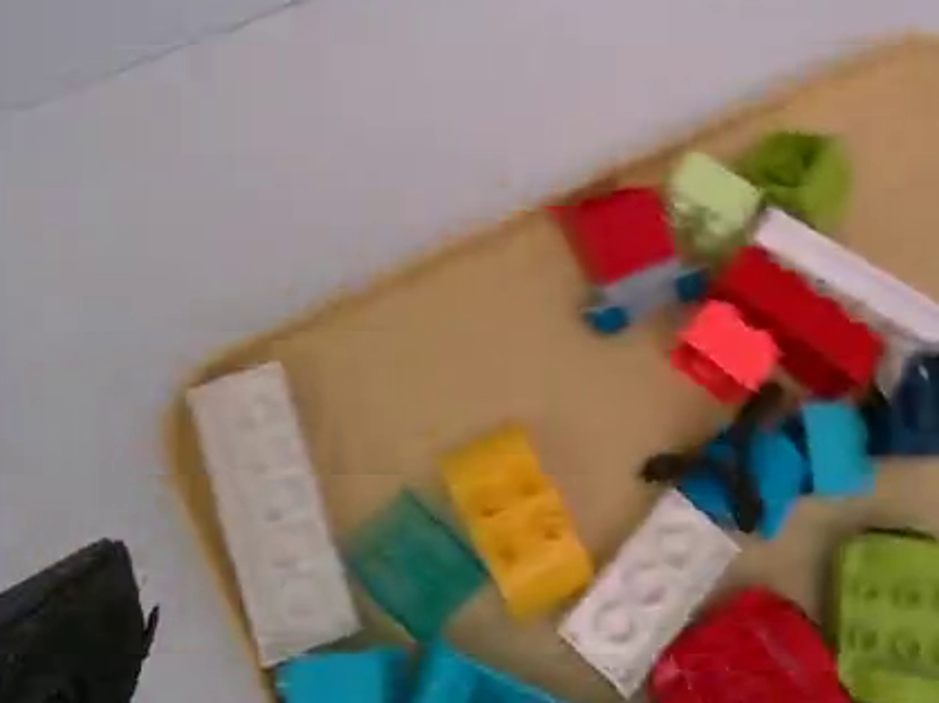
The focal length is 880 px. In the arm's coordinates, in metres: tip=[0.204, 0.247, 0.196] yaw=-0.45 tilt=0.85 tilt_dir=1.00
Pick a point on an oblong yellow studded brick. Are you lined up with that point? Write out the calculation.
Oblong yellow studded brick: pixel (518, 516)
Going straight down, the gripper lands at: (476, 610)
Offset right in the image ≈ 0.013 m
Offset up in the image ≈ 0.030 m
Image right, in the arm's axes = (cos(yaw), sin(yaw)) = (cos(-0.45), sin(-0.45)) = (0.900, -0.435)
Image up, in the arm's axes = (-sin(yaw), cos(yaw)) = (0.435, 0.900)
Move = offset right · image right + offset up · image up = 0.013 · (0.900, -0.435) + 0.030 · (0.435, 0.900) = (0.025, 0.021) m
Target = tip + move = (0.204, 0.247) + (0.025, 0.021) = (0.229, 0.268) m
Length of the move = √(0.025² + 0.021²) = 0.033 m
Lined up (within 0.02 m)? 0.033 ≥ 0.02, so no
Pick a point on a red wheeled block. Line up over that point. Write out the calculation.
Red wheeled block: pixel (778, 699)
Going straight down, the gripper lands at: (476, 610)
Offset right in the image ≈ 0.099 m
Offset up in the image ≈ -0.028 m
Image right, in the arm's axes = (cos(yaw), sin(yaw)) = (cos(-0.45), sin(-0.45)) = (0.900, -0.435)
Image up, in the arm's axes = (-sin(yaw), cos(yaw)) = (0.435, 0.900)
Move = offset right · image right + offset up · image up = 0.099 · (0.900, -0.435) + (-0.028) · (0.435, 0.900) = (0.077, -0.068) m
Target = tip + move = (0.204, 0.247) + (0.077, -0.068) = (0.281, 0.179) m
Length of the move = √(0.077² + (-0.068)²) = 0.103 m
Lined up before the move (within 0.02 m)? 0.103 ≥ 0.02, so no
